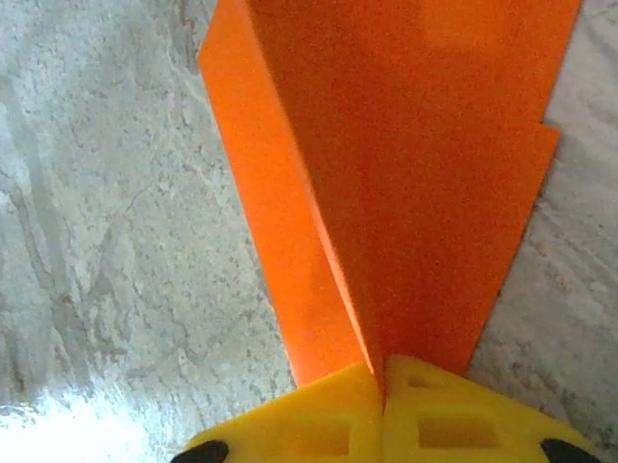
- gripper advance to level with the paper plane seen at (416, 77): 0.029m
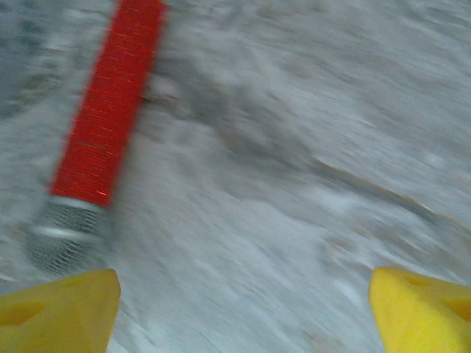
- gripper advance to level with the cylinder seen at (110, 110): 0.142m
